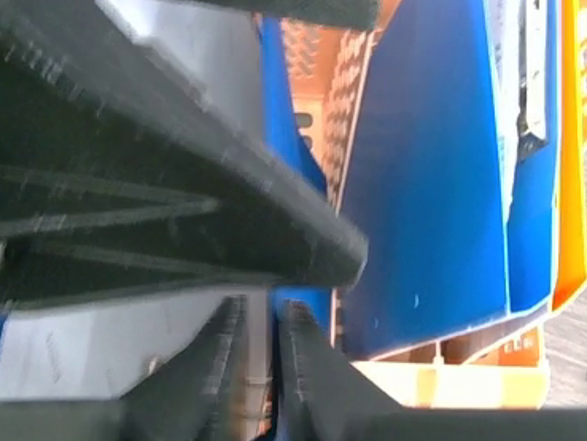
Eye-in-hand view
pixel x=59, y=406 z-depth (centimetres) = 3.4
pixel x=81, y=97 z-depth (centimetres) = 8.5
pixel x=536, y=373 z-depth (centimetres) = 46.9
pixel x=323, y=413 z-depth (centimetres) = 7.7
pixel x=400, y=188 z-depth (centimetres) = 40.2
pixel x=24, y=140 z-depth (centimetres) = 10.1
